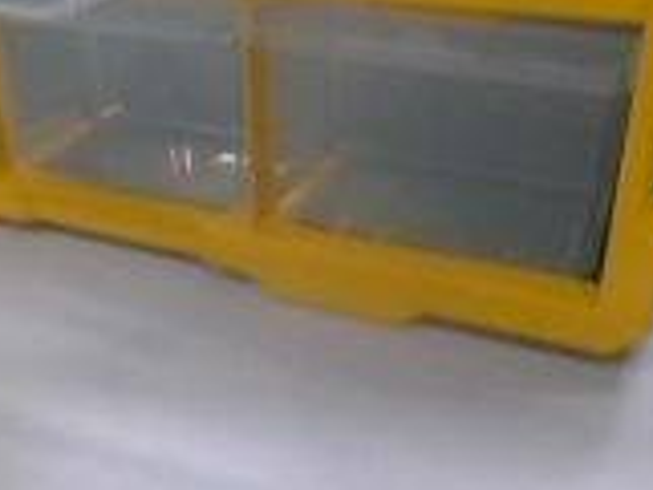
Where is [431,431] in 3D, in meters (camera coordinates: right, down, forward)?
(0.030, 0.054, 0.254)

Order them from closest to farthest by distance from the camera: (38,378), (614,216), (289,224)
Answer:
(614,216)
(38,378)
(289,224)

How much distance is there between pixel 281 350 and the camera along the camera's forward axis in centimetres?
28.8

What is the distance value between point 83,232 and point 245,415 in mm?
135

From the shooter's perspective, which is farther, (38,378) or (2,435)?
(38,378)

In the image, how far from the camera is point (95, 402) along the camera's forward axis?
0.266 metres

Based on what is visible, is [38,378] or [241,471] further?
[38,378]

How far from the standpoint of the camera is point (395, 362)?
11.07 inches

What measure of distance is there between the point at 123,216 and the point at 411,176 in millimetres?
115

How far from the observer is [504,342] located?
29.0 cm

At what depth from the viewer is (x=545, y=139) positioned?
0.863ft

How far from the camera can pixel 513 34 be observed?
0.245 meters

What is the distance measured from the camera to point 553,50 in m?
0.242

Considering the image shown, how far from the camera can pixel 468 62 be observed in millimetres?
251

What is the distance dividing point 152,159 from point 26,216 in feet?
0.208

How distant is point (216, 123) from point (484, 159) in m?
0.095

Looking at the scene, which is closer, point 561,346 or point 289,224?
point 561,346

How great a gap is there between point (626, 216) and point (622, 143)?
0.81 inches

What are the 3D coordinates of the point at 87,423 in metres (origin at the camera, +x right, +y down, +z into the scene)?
(-0.072, 0.053, 0.258)

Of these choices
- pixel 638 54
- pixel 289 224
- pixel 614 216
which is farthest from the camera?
pixel 289 224

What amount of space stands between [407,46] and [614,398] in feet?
0.394

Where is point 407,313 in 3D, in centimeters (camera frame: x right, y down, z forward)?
(2.6, 2.3, 29.3)

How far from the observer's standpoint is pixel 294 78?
28.8 cm
